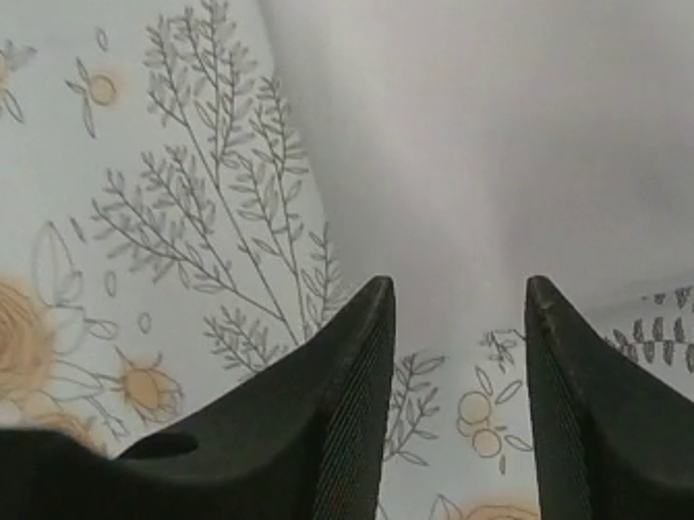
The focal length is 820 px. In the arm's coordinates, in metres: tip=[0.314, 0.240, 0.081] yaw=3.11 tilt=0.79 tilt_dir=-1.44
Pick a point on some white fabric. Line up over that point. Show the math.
White fabric: at (641, 3)
Where the gripper would land: (502, 238)
Gap right in the picture ~ 0.035 m
Gap up in the picture ~ 0.061 m
Picture right, in the arm's axes = (cos(yaw), sin(yaw)) = (cos(3.11), sin(3.11)) = (-1.000, 0.032)
Picture up, in the arm's axes = (-sin(yaw), cos(yaw)) = (-0.032, -1.000)
Move = gap right * picture right + gap up * picture up = 0.035 * (-1.000, 0.032) + 0.061 * (-0.032, -1.000) = (-0.037, -0.060) m
Goal = tip + move = (0.314, 0.240) + (-0.037, -0.060) = (0.277, 0.180) m
Distance to move = sqrt((-0.037)**2 + (-0.060)**2) = 0.070 m
Already lined up (within 0.02 m)? 0.070 >= 0.02, so no
